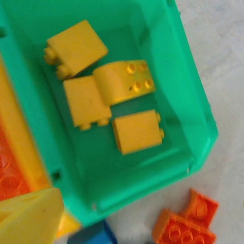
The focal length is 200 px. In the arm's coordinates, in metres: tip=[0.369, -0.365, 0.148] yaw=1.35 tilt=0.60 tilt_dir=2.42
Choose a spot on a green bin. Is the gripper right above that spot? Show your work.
Green bin: at (197, 96)
Spot straight below the gripper: (116, 163)
Gap right in the image ≈ 0.048 m
Gap up in the image ≈ 0.058 m
Image right, in the arm's axes = (cos(yaw), sin(yaw)) = (cos(1.35), sin(1.35)) = (0.219, 0.976)
Image up, in the arm's axes = (-sin(yaw), cos(yaw)) = (-0.976, 0.219)
Move = gap right × image right + gap up × image up = 0.048 × (0.219, 0.976) + 0.058 × (-0.976, 0.219) = (-0.046, 0.060) m
New position = tip + move = (0.369, -0.365) + (-0.046, 0.060) = (0.323, -0.305) m
Distance to move = √((-0.046)² + 0.060²) = 0.076 m
Lined up (within 0.02 m)? 0.076 ≥ 0.02, so no
